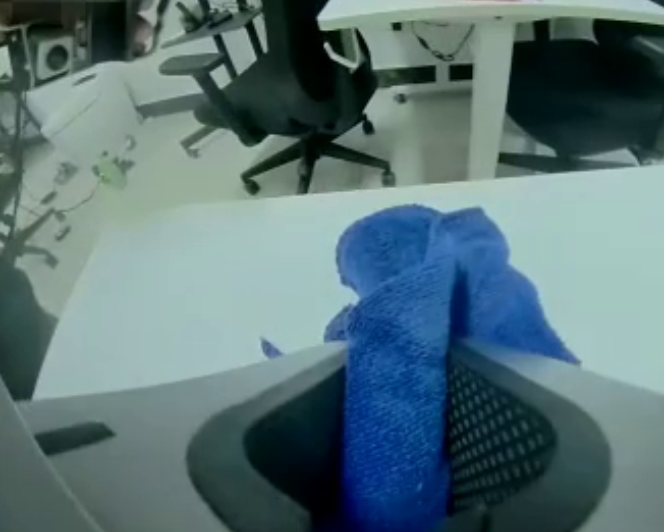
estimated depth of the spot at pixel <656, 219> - 4 inches
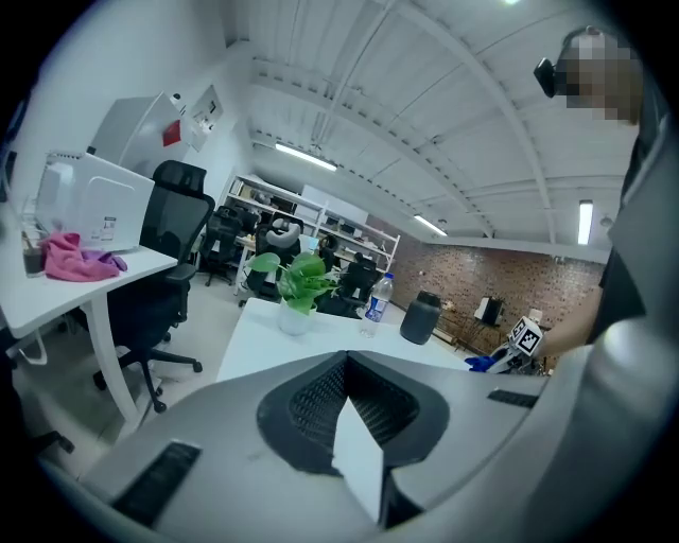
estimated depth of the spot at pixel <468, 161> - 67 inches
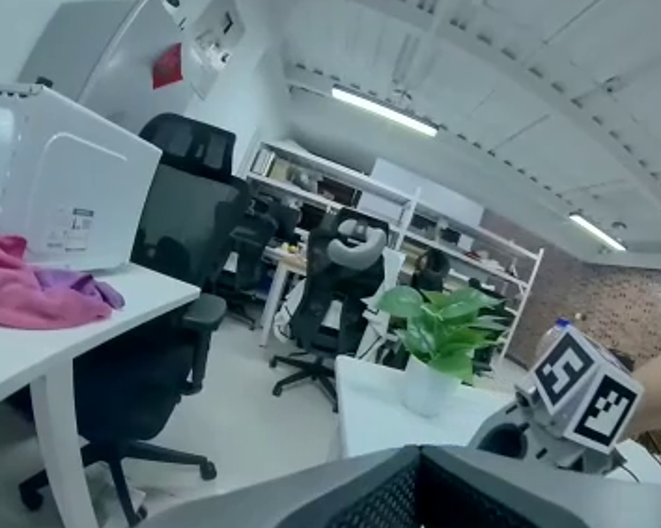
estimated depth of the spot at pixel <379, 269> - 61 inches
